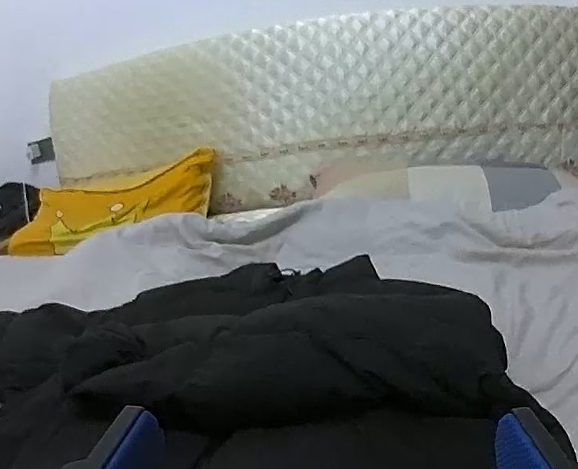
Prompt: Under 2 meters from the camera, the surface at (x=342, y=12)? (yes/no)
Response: Yes

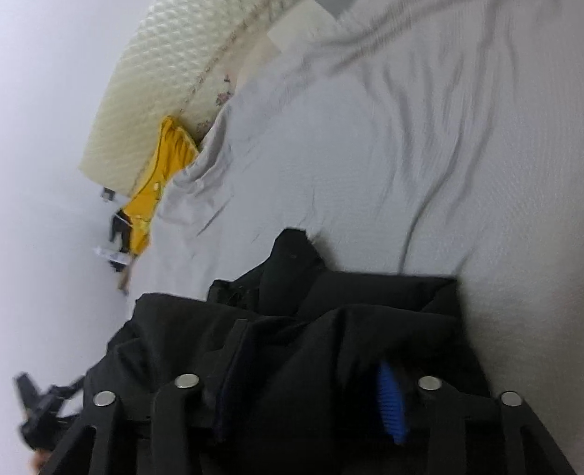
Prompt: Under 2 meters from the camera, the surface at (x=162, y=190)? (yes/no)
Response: Yes

